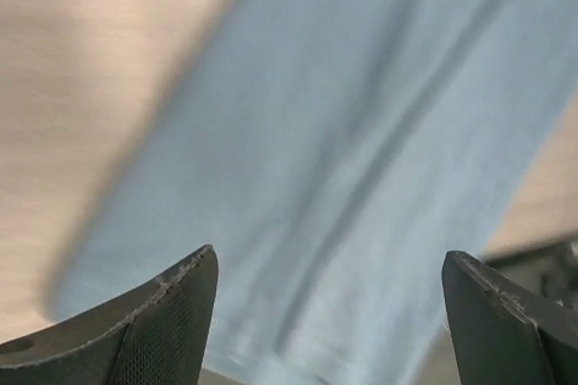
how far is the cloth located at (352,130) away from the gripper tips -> About 157 mm straight-line.
